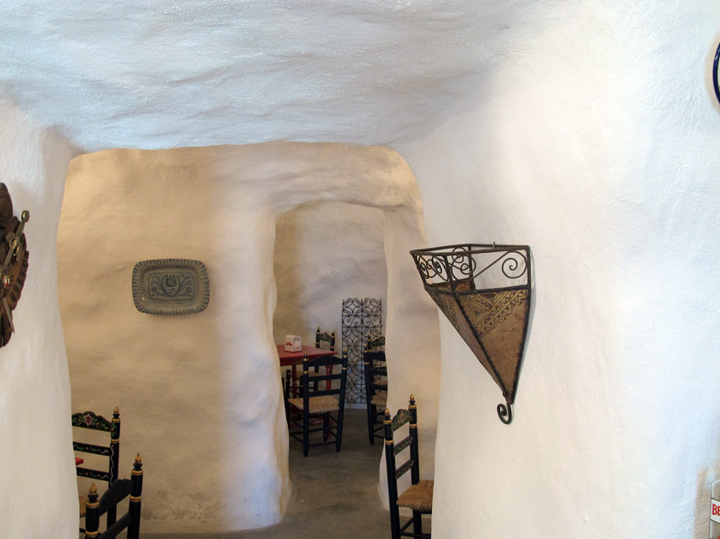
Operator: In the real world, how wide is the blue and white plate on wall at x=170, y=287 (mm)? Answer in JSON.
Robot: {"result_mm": 386}
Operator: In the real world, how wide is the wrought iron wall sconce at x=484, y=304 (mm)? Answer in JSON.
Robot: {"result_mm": 259}
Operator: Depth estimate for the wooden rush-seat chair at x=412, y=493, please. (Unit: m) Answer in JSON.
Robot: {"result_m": 4.344}
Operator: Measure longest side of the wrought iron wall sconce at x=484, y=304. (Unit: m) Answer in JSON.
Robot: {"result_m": 0.535}
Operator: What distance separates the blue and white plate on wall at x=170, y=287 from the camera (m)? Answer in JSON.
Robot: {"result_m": 4.672}
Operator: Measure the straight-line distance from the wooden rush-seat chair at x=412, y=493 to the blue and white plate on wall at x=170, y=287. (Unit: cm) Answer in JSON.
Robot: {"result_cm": 158.4}
